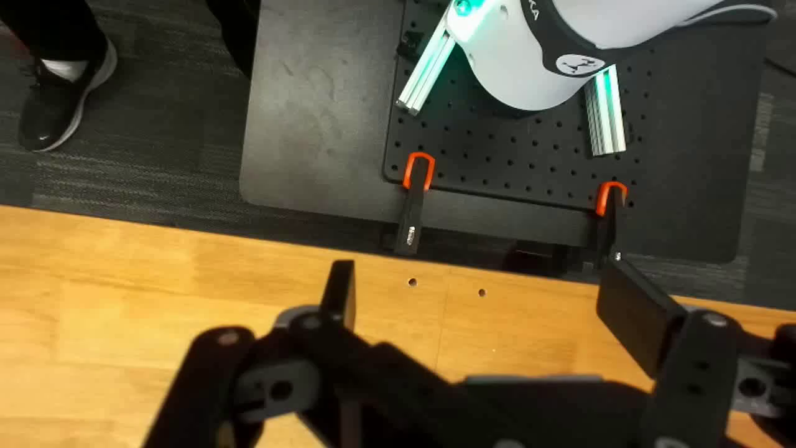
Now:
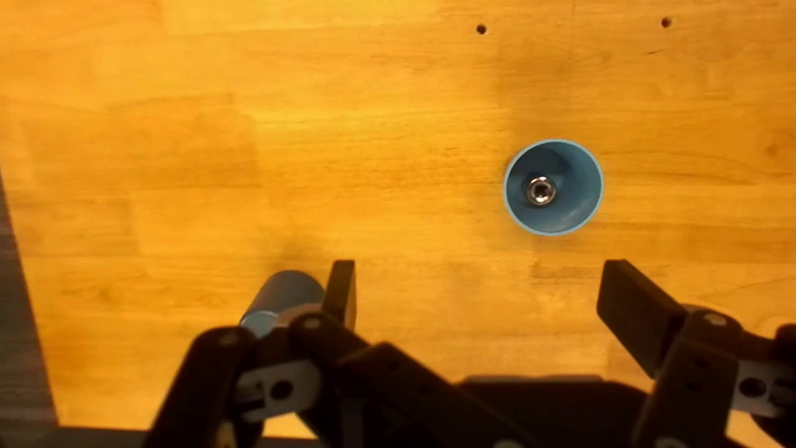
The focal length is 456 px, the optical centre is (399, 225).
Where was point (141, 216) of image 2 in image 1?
out of view
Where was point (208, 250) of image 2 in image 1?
out of view
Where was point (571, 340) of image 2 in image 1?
out of view
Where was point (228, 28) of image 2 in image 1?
[130, 367]
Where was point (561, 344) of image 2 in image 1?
out of view
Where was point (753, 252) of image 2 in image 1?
out of view
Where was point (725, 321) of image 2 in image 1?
on the gripper
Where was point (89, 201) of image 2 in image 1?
out of view
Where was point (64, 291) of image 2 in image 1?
out of view
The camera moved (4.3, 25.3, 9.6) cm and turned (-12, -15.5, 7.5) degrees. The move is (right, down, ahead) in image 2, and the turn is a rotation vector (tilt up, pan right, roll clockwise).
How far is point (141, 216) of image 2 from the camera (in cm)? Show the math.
In image 1: out of view, so can't triangulate
Depth by eye ≈ 49.6 cm
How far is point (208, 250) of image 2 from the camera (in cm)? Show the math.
In image 1: out of view, so can't triangulate
Depth by eye ≈ 49.7 cm
